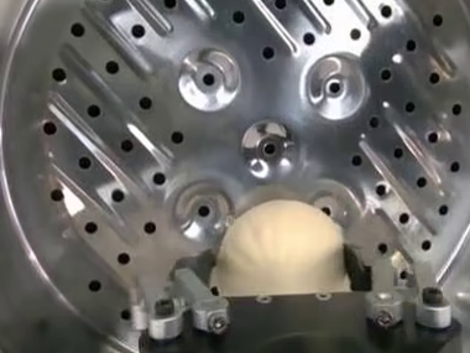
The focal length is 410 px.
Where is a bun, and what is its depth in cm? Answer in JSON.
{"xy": [280, 250], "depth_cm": 22.3}
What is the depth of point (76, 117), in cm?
21.4
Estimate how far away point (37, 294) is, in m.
0.20
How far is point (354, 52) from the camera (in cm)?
23.1
